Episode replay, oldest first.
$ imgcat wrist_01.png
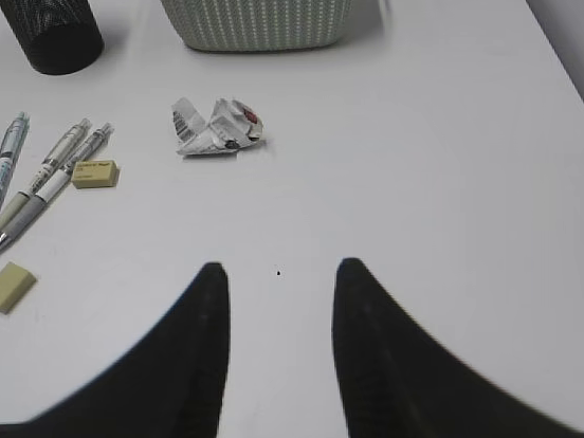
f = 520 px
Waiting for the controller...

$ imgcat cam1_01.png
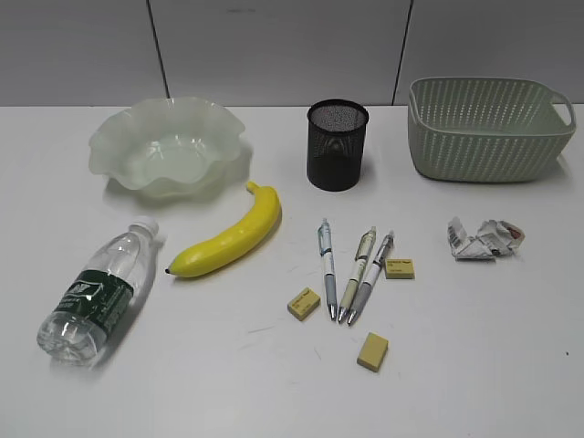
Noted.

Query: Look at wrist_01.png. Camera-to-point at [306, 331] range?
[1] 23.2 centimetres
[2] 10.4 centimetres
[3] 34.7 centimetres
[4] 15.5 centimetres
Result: [3] 34.7 centimetres
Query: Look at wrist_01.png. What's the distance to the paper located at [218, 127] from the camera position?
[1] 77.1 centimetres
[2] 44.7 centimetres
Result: [2] 44.7 centimetres
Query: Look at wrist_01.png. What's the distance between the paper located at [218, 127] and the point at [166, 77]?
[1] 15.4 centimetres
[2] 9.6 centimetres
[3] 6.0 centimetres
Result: [2] 9.6 centimetres
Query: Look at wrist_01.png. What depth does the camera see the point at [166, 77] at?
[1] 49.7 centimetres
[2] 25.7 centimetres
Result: [1] 49.7 centimetres
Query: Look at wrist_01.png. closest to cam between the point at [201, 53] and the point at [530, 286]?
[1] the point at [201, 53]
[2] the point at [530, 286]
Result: [2] the point at [530, 286]
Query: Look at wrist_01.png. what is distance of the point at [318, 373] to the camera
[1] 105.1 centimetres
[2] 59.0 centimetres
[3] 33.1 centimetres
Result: [3] 33.1 centimetres
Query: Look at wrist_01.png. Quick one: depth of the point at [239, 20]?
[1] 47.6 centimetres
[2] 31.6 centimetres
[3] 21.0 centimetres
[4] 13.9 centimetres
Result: [1] 47.6 centimetres
